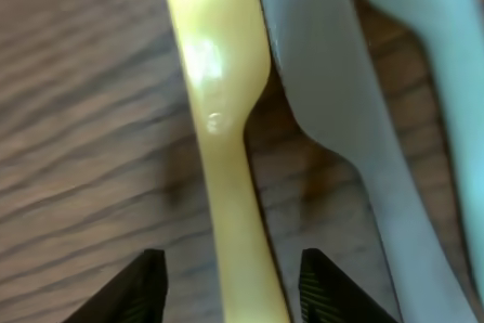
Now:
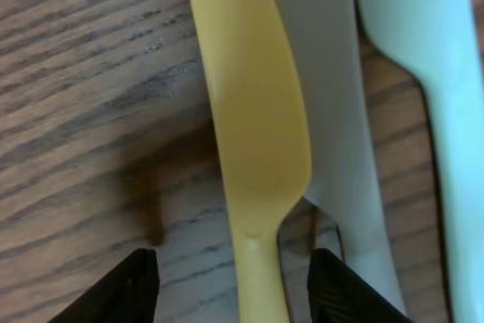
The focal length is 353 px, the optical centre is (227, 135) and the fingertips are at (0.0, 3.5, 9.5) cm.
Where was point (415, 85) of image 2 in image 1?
[412, 39]
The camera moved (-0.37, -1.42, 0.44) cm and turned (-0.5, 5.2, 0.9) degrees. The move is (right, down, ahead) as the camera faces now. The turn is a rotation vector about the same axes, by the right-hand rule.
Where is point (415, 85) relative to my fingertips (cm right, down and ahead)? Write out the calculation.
In image 1: (412, 39)
Lens distortion: small
With the camera's turn undone = (412, 39) rotated by (0.5, -5.2, -0.9) degrees = (372, 37)
Disparity in y = 37 - 85 = -48 px
Pixels from centre = 37 - 135 = -98 px
Depth = (focal length · move down - pixels from centre · move ahead) / disparity = (353 · (-1.42) - (-98) · 0.44) / (-48) = (-501.26 - (-43.12)) / (-48) = -458.14 / (-48) = 9.5 cm
Right of the camera = (x - centre x) · depth / focal length = (415 - 227) · 9.5 / 353 = 5.1 cm
Down from the camera = (y - centre y) · depth / focal length = (85 - 135) · 9.5 / 353 = -1.3 cm
Offset = (right, down, depth) - fingertips = (5.1, -1.3, 9.5) - (0.0, 3.5, 9.5) = (5.1, -4.8, 0.0) cm
If I closed now, would that point be between the fingertips? no
